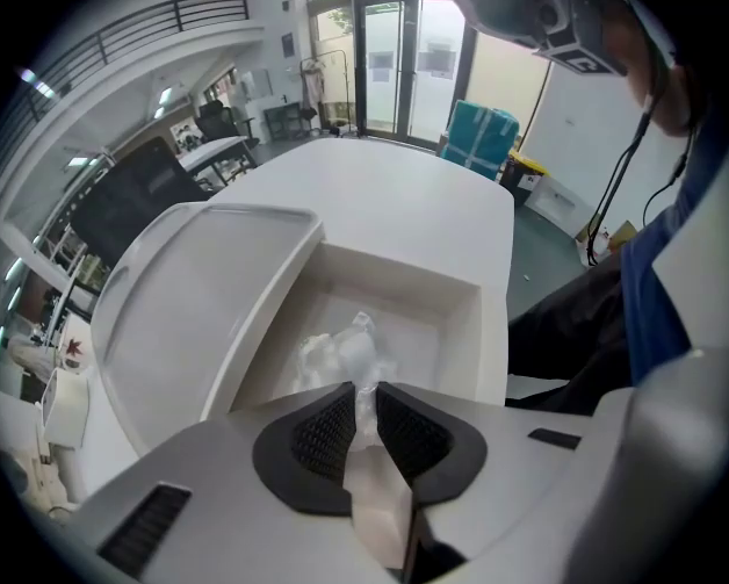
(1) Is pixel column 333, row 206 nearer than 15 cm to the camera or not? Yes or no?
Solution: no
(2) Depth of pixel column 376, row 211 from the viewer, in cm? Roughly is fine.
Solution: Close to 25 cm.
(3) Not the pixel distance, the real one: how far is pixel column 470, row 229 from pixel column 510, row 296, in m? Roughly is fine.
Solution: Roughly 1.31 m in a straight line.
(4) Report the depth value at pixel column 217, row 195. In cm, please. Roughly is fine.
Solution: 32 cm, roughly.
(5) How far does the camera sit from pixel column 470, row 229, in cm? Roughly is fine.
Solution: It's about 23 cm away.
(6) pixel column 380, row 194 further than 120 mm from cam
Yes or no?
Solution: yes
